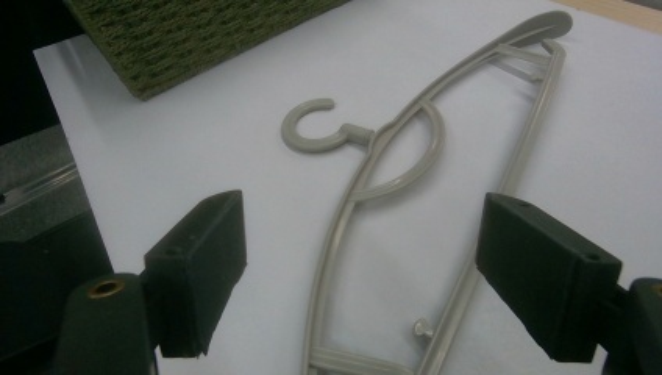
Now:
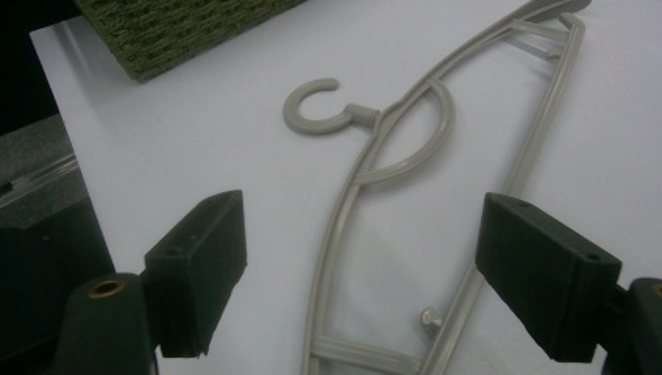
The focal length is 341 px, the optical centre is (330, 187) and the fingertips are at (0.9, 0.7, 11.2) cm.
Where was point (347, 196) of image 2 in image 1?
[343, 212]
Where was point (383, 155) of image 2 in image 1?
[377, 173]
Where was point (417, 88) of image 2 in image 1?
[409, 108]
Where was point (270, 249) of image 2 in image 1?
[269, 263]
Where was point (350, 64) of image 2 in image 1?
[345, 85]
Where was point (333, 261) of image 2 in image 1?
[330, 275]
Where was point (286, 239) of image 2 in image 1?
[284, 254]
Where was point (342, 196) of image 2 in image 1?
[338, 212]
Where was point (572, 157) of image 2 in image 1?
[555, 174]
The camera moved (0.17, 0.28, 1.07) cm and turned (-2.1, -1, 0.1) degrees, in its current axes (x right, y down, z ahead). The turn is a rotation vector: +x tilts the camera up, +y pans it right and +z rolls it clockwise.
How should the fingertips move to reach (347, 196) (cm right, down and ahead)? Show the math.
In image 1: (343, 212)
Lens distortion: small
Without the rotation = (343, 212) rotated by (2.1, 1, -0.1) degrees = (349, 199)
Parallax in y = 199 - 196 = 3 px, too small to triangulate
Depth by eye ≈ 22.0 cm
Right of the camera = (x - centre x) * depth / focal length = (347 - 330) * 22.0 / 341 = 1.1 cm
Down from the camera = (y - centre y) * depth / focal length = (196 - 187) * 22.0 / 341 = 0.6 cm
Offset = (right, down, depth) - fingertips = (1.1, 0.6, 22.0) - (0.9, 0.7, 11.2) = (0.2, -0.1, 10.8) cm
Would closing now pinch that exact spot? no
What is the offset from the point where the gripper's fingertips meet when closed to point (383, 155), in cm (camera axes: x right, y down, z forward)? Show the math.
In image 1: (377, 173)
Lens distortion: small
Without the rotation = (377, 173) rotated by (2.1, 1, -0.1) degrees = (383, 160)
Parallax in y = 160 - 155 = 5 px, too small to triangulate
Depth by eye ≈ 24.3 cm
Right of the camera = (x - centre x) * depth / focal length = (383 - 330) * 24.3 / 341 = 3.8 cm
Down from the camera = (y - centre y) * depth / focal length = (155 - 187) * 24.3 / 341 = -2.3 cm
Offset = (right, down, depth) - fingertips = (3.8, -2.3, 24.3) - (0.9, 0.7, 11.2) = (2.9, -3.0, 13.1) cm
Would closing now pinch that exact spot? no
